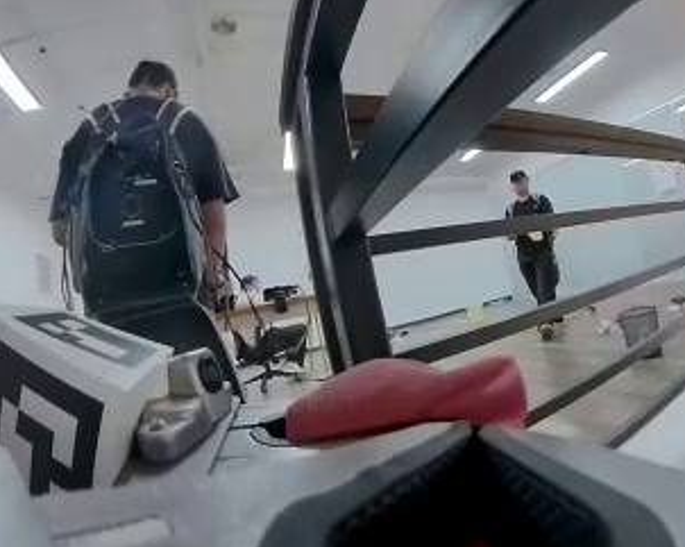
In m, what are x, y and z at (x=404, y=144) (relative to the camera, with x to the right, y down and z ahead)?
(0.025, -0.058, 0.147)

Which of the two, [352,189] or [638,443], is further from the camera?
[638,443]

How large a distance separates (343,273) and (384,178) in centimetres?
15.4

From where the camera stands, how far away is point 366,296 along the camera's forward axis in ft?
1.07

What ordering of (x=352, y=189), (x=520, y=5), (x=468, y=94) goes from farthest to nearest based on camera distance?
1. (x=352, y=189)
2. (x=468, y=94)
3. (x=520, y=5)

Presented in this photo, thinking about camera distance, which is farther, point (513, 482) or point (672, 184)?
point (672, 184)

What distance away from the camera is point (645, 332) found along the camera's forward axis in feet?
4.33

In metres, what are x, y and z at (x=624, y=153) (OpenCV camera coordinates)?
(0.706, -0.324, 0.649)

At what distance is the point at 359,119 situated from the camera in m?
0.51

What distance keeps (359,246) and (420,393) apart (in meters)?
0.20

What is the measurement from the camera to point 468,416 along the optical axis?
0.13m

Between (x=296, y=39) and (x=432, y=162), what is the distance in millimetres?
284

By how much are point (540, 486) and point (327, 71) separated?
39.3 cm

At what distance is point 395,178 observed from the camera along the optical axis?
186mm

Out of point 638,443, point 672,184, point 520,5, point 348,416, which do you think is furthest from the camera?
point 672,184

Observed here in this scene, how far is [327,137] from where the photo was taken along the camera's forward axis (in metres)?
0.34

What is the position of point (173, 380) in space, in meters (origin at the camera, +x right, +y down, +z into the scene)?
(-0.080, 0.048, 0.162)

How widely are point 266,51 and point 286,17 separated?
0.45 meters

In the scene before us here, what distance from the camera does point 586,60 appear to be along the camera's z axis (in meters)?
2.59

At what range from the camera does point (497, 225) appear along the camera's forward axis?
54.7 cm

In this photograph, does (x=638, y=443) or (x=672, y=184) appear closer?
(x=638, y=443)

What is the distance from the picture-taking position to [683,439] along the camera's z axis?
55.4 cm

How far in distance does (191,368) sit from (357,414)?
0.08 metres
